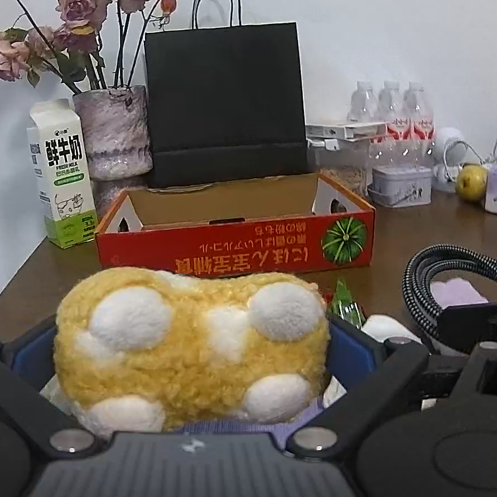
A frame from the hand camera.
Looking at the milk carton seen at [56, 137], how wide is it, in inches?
3.3
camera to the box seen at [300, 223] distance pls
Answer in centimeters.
46.0
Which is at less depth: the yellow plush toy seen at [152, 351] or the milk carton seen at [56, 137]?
yellow plush toy
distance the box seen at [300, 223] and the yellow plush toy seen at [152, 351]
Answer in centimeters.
37.5
